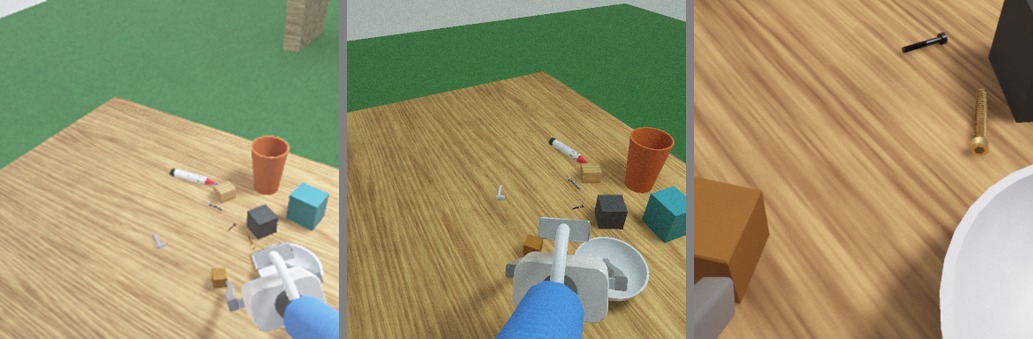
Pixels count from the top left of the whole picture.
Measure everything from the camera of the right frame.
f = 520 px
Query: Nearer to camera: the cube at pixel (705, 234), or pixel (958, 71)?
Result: The cube at pixel (705, 234)
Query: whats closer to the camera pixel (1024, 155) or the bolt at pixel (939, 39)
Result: Pixel (1024, 155)
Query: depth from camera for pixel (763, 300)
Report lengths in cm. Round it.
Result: 16 centimeters
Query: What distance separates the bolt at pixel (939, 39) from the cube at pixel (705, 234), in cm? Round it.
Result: 15 centimeters
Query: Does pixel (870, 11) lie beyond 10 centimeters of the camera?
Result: Yep
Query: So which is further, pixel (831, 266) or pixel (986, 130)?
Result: Pixel (986, 130)
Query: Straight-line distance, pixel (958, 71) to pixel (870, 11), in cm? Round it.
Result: 6 centimeters
